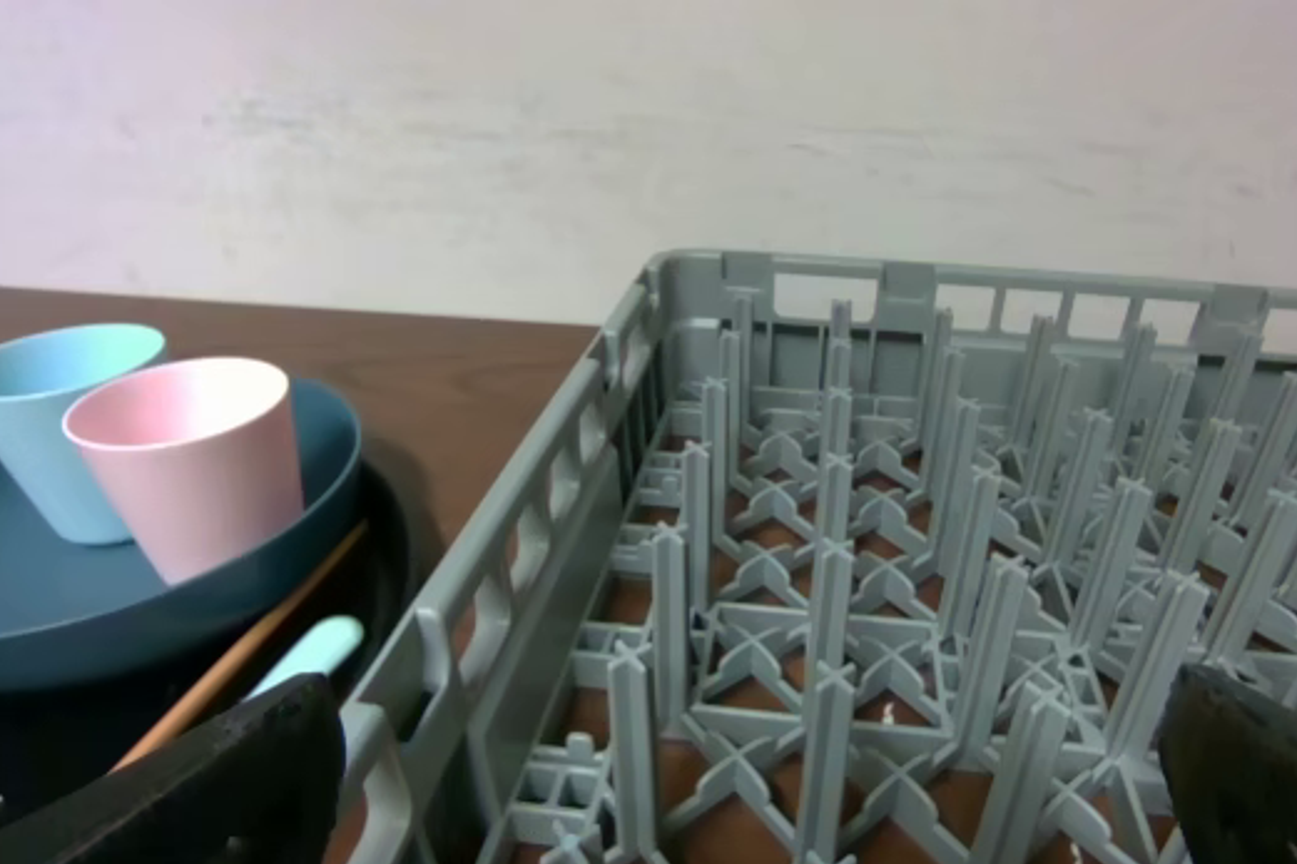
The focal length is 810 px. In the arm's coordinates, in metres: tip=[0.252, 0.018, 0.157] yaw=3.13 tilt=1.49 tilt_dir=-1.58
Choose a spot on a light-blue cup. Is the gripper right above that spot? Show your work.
Light-blue cup: at (31, 374)
Spot straight below the gripper: below the image
Error right in the image: about -0.320 m
Error up in the image: about 0.255 m
Image right, in the arm's axes = (cos(yaw), sin(yaw)) = (cos(3.13), sin(3.13)) = (-1.000, 0.012)
Image up, in the arm's axes = (-sin(yaw), cos(yaw)) = (-0.012, -1.000)
Move = error right * image right + error up * image up = -0.320 * (-1.000, 0.012) + 0.255 * (-0.012, -1.000) = (0.317, -0.259) m
New position = tip + move = (0.252, 0.018) + (0.317, -0.259) = (0.569, -0.241) m
Distance to move = sqrt(0.317^2 + (-0.259)^2) = 0.409 m
Lined up (within 0.02 m)? 0.409 >= 0.02, so no
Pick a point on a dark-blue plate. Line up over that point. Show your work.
Dark-blue plate: at (75, 626)
Spot straight below the gripper: below the image
Error right in the image: about -0.226 m
Error up in the image: about 0.135 m
Image right, in the arm's axes = (cos(yaw), sin(yaw)) = (cos(3.13), sin(3.13)) = (-1.000, 0.012)
Image up, in the arm's axes = (-sin(yaw), cos(yaw)) = (-0.012, -1.000)
Move = error right * image right + error up * image up = -0.226 * (-1.000, 0.012) + 0.135 * (-0.012, -1.000) = (0.224, -0.138) m
New position = tip + move = (0.252, 0.018) + (0.224, -0.138) = (0.476, -0.120) m
Distance to move = sqrt(0.224^2 + (-0.138)^2) = 0.263 m
Lined up to begin with (within 0.02 m)? 0.263 >= 0.02, so no
